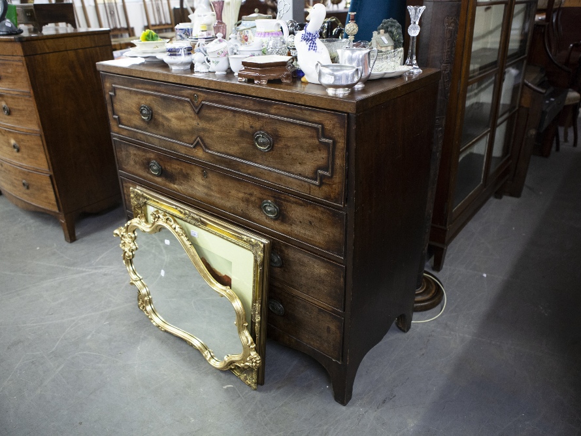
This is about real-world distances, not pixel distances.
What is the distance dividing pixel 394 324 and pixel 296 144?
1.10m

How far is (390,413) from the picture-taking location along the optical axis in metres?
1.60

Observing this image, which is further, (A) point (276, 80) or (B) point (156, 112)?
(B) point (156, 112)

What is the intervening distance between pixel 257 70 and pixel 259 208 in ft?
1.47

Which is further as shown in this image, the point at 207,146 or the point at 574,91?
the point at 574,91

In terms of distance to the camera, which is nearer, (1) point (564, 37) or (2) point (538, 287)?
(2) point (538, 287)

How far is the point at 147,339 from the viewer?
197 cm

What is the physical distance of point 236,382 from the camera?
1744 millimetres

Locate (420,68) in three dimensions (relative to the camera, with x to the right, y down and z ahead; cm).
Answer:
(43, -49, 149)

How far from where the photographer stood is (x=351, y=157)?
1193 millimetres

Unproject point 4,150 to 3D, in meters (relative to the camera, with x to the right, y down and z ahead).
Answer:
(-1.77, -0.42, 2.73)

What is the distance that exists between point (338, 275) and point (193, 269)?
642 millimetres

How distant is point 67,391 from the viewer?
5.62 ft

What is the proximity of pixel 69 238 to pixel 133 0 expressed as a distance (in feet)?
14.8

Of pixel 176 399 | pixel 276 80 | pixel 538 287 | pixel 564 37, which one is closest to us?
pixel 276 80

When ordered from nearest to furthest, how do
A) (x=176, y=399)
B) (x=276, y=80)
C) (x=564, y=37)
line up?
(x=276, y=80) < (x=176, y=399) < (x=564, y=37)

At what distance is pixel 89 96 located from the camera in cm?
260

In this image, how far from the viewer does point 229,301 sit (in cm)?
166

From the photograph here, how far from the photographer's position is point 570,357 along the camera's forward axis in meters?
1.82

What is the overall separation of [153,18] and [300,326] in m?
5.92

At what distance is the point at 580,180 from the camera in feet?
11.2

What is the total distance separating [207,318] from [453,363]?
3.28 ft

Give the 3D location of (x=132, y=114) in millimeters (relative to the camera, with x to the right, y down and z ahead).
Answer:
(-634, -415, 1786)
